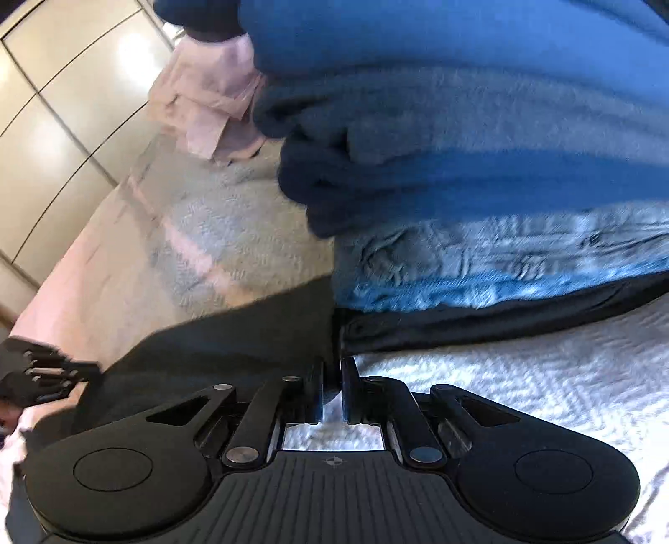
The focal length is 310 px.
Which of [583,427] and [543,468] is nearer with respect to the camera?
[543,468]

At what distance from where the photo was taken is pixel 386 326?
181mm

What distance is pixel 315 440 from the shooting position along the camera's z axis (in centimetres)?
15.7

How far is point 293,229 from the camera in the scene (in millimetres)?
257

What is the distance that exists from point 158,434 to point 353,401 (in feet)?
0.190

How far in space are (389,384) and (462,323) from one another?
0.308 ft

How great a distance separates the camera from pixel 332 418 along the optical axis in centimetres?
16.2

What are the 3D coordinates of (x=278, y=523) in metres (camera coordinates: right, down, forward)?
(-0.010, 0.039, 0.041)

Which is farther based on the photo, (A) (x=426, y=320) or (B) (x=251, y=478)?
(A) (x=426, y=320)

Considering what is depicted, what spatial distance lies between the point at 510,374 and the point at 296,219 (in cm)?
20.4

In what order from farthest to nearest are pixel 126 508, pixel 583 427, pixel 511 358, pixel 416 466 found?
pixel 511 358 → pixel 583 427 → pixel 416 466 → pixel 126 508

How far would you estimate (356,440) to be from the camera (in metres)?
0.150

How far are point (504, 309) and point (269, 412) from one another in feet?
0.461

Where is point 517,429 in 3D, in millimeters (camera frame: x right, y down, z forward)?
(43, 33, 61)

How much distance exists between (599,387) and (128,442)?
19.2 centimetres

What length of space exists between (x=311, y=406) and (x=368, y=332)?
99 mm

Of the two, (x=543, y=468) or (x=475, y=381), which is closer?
(x=543, y=468)

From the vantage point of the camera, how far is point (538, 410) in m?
0.124

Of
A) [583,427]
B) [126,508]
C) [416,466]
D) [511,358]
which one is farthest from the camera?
[511,358]

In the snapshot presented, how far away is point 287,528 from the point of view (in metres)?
0.040

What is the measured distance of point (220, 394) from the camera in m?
0.079

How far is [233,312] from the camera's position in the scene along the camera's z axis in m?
0.238

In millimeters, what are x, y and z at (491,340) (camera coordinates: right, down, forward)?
(86, 28, 159)
